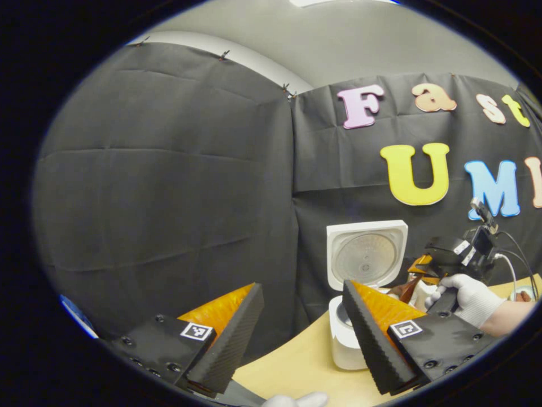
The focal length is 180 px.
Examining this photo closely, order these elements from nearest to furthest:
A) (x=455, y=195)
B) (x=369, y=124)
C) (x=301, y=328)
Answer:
(x=455, y=195)
(x=369, y=124)
(x=301, y=328)

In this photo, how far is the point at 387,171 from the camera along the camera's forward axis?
2.456 ft

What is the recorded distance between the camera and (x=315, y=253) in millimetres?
1008

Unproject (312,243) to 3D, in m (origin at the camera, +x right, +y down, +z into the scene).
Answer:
(0.241, 0.273, 1.022)

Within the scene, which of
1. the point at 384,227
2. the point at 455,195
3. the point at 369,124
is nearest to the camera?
the point at 384,227

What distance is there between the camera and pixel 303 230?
3.480 feet

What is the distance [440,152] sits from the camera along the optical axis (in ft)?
1.746

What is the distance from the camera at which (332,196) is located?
0.945m

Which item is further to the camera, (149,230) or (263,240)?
(263,240)

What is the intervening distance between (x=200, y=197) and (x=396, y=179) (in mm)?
885

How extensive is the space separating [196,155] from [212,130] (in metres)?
0.159

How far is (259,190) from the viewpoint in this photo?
91.7 centimetres

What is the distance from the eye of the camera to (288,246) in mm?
1023

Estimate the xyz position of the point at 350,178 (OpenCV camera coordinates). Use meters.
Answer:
(0.418, -0.151, 0.882)

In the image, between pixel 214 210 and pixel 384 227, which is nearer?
pixel 384 227

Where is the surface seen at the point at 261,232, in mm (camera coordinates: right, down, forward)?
(-52, 161, 893)

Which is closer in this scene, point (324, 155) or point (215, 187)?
point (215, 187)

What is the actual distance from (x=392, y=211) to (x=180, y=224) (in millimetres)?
931

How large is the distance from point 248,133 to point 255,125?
0.091 m

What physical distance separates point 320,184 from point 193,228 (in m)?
0.717

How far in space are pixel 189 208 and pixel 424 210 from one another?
102.4 centimetres

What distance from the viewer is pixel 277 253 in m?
0.956

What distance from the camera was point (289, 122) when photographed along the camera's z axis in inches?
45.64
